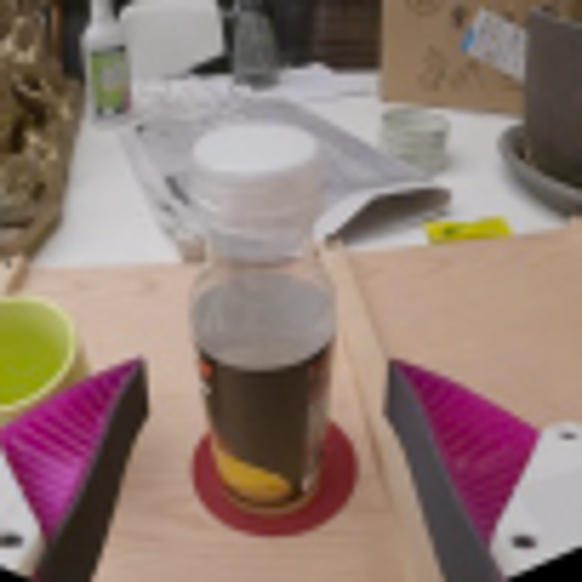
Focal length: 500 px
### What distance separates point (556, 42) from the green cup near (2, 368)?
approx 54.3 cm

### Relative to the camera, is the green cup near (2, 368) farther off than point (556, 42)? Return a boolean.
False

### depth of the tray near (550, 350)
Somewhere near 33.2 cm.

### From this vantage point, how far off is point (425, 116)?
It's 57.9 cm away.

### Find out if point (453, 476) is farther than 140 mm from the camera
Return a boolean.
False

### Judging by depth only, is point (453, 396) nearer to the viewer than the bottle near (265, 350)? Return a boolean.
True

